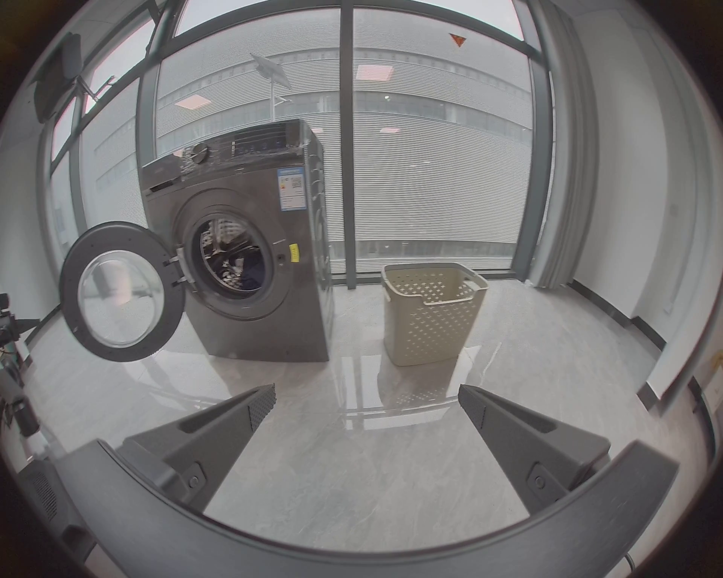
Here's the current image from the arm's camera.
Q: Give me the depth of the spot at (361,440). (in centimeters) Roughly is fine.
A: Approx. 50 cm.
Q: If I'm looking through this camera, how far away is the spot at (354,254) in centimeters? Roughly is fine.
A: Approx. 123 cm.
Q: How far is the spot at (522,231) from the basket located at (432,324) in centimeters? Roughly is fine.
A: Approx. 143 cm.
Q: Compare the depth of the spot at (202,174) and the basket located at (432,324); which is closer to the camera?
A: The spot at (202,174).
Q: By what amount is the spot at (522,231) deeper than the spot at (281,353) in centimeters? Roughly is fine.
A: Approx. 59 cm.
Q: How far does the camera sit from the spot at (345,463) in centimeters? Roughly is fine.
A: Approx. 44 cm.
